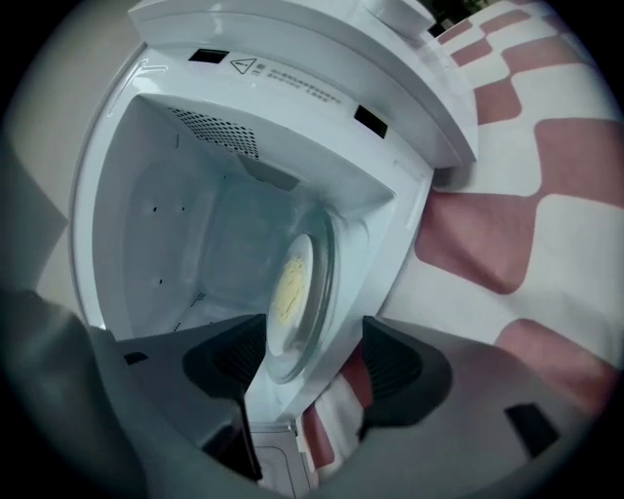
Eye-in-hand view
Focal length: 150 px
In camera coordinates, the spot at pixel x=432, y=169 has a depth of 9 cm.
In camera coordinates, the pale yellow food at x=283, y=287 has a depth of 18 cm.
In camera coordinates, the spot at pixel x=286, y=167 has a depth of 12 cm.
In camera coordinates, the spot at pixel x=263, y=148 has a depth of 9 cm.
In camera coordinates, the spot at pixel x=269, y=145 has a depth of 8 cm.
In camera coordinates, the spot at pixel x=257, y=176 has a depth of 21 cm.
